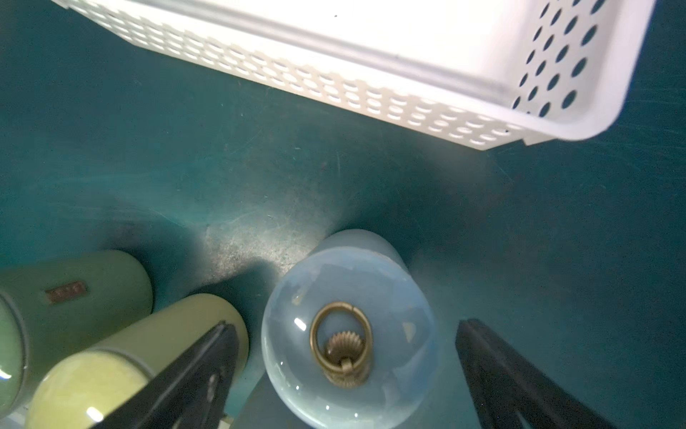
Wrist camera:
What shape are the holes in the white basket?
The holes in the white basket are oval.
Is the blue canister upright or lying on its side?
Upright
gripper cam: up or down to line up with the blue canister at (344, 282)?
up
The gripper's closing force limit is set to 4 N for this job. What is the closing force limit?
The closing force limit is 4 N.
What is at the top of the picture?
It is a white plastic basket with holes in its sides.
